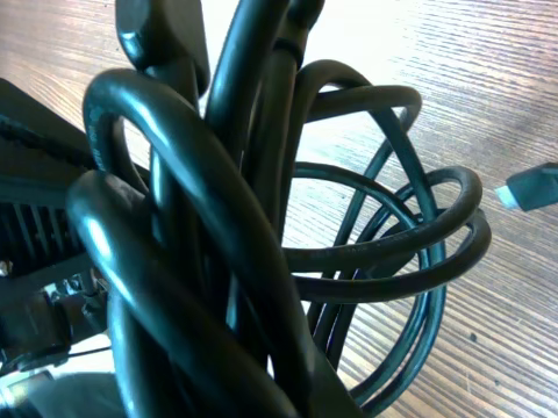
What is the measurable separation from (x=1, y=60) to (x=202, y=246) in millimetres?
812

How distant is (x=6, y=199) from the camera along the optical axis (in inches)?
4.13

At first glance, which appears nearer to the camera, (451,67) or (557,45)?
(557,45)

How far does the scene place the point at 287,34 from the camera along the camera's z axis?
0.314 feet

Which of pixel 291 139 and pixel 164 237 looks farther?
pixel 291 139

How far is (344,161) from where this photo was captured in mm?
301

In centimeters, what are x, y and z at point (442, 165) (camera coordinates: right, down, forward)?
(11.1, -3.0, 26.0)

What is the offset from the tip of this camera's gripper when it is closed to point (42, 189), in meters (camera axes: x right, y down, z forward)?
(-0.065, -0.040, 0.012)

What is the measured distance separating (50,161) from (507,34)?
0.25 meters

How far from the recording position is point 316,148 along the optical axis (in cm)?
31.4

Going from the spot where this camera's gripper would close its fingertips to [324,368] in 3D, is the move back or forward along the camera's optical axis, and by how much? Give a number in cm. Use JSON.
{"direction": "back", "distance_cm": 2.3}

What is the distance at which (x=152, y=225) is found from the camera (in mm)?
73

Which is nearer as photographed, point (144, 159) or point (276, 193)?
point (276, 193)

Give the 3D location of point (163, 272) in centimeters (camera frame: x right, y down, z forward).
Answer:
(-2.0, 1.1, 6.5)

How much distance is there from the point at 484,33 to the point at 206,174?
24.4 cm

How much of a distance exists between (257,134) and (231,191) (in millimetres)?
27

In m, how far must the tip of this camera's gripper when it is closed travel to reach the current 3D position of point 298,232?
0.24

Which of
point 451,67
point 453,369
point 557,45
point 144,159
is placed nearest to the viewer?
point 557,45

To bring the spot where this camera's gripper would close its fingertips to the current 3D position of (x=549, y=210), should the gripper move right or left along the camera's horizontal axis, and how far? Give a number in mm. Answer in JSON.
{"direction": "right", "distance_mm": 165}

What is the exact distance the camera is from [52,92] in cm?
56.6

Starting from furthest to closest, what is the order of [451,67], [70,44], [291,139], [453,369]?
1. [70,44]
2. [453,369]
3. [451,67]
4. [291,139]

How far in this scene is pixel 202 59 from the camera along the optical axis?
0.09 m

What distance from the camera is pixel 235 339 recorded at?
66 millimetres

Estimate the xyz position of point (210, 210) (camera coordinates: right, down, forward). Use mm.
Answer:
(-12, 0, 65)

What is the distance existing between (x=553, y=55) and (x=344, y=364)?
0.27 meters

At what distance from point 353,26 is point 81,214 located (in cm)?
27.1

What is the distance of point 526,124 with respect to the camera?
23.0cm
